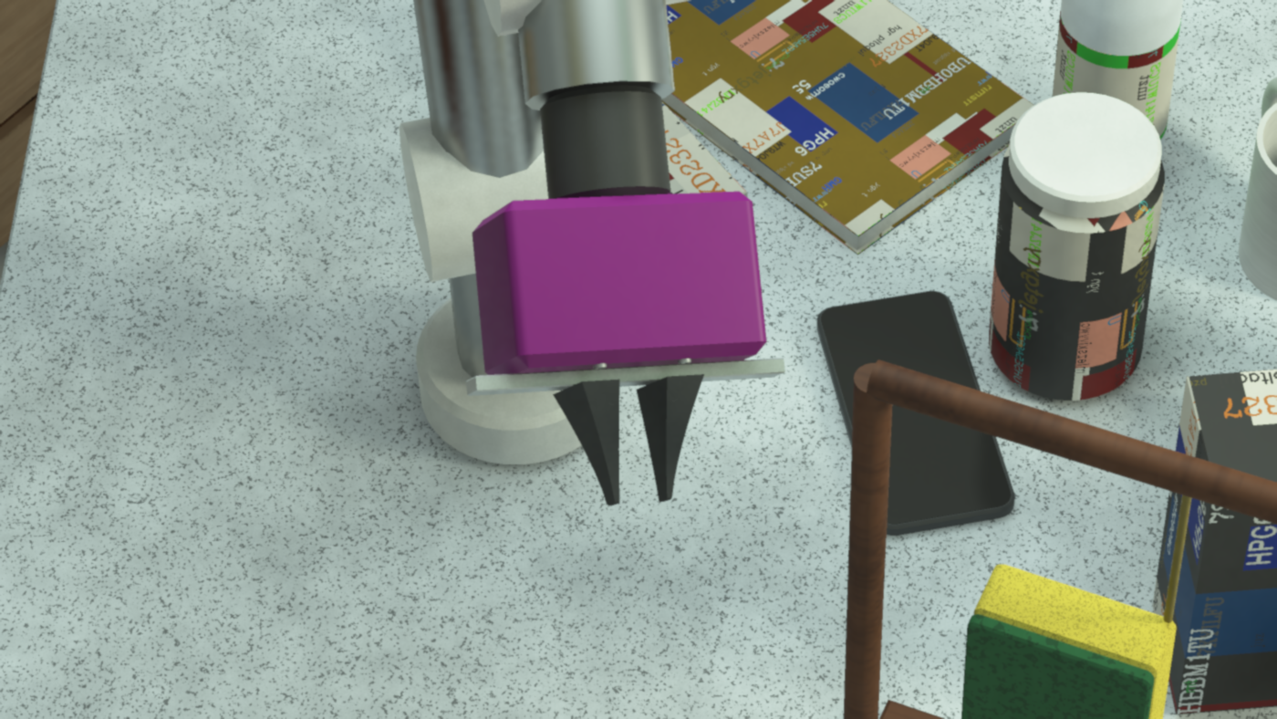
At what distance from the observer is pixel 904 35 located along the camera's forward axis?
182.5 cm

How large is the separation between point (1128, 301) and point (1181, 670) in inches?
7.61

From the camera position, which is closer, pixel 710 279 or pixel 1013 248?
pixel 710 279

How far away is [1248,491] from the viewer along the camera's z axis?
3.958ft

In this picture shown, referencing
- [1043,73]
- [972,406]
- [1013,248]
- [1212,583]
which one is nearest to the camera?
[972,406]

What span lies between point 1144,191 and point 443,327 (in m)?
0.353

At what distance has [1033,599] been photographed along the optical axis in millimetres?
1295

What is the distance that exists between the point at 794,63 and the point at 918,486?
288 millimetres

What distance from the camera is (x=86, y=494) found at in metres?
1.659

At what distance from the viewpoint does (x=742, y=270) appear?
1.294m

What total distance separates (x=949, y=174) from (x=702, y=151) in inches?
5.22

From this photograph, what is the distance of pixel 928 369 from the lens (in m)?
1.683

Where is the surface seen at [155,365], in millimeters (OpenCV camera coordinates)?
(-245, 3, 1711)

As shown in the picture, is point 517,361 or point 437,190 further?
point 437,190

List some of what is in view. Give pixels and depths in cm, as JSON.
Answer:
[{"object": "phone", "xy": [922, 446], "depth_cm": 165.2}, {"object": "jar", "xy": [1075, 245], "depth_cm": 158.3}]

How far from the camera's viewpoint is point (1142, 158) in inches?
62.13

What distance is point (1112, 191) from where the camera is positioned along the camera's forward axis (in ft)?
5.136

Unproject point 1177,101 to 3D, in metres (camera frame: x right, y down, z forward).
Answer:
(0.288, -0.138, 1.808)
